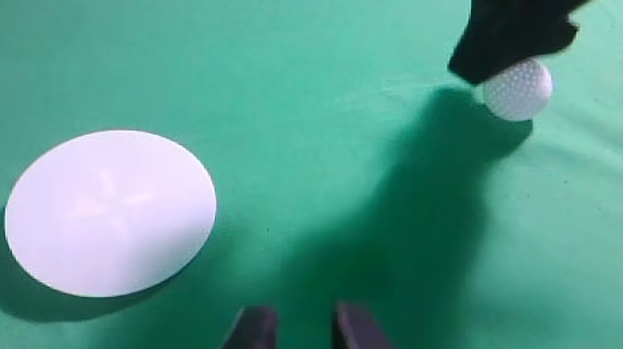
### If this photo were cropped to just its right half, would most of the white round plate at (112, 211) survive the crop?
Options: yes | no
no

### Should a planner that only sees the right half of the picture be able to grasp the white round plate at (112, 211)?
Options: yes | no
no

